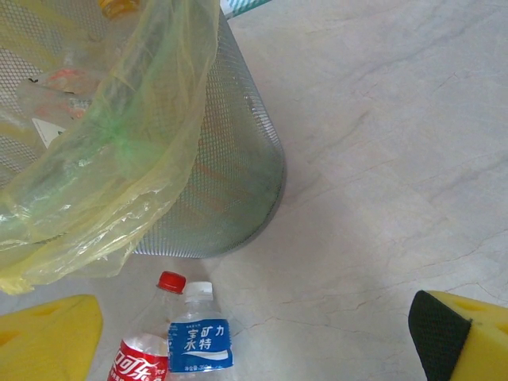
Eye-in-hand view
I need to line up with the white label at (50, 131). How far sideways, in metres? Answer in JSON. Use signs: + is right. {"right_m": -0.151}
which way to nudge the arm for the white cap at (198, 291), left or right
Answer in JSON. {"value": "left"}
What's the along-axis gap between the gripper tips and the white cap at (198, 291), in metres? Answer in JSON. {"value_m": 0.194}
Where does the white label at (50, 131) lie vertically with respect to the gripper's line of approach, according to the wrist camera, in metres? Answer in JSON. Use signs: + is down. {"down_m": -0.011}
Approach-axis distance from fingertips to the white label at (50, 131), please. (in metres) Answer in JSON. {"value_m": 0.157}
